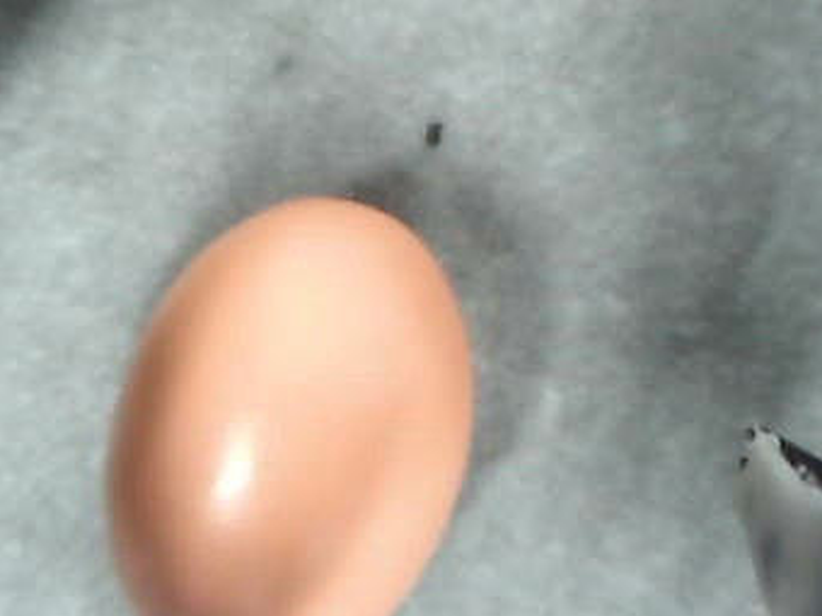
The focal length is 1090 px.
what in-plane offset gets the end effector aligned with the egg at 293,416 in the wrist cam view 0.8 cm to the left / 1.0 cm up
